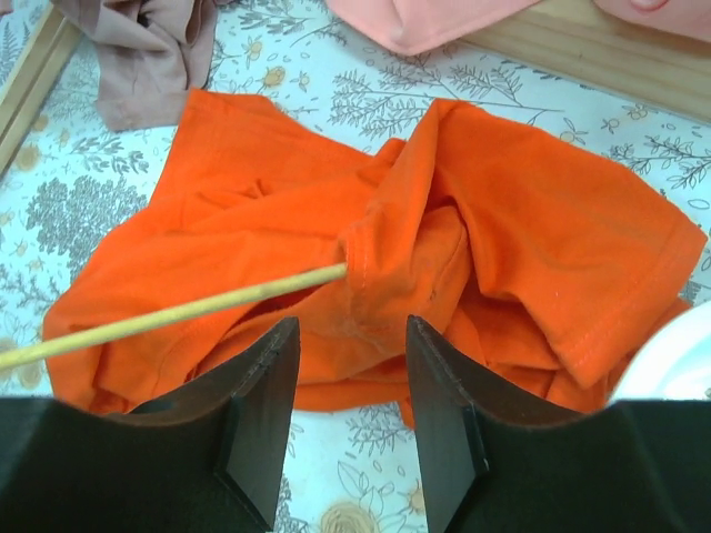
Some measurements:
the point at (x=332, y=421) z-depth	29.2 cm
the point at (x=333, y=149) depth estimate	32.4 cm
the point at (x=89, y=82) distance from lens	43.6 cm
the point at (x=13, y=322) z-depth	40.7 cm
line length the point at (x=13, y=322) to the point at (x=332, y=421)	33.2 cm
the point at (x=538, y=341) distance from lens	20.6 cm
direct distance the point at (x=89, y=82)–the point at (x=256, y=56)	19.4 cm
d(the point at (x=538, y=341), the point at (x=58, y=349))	19.4 cm
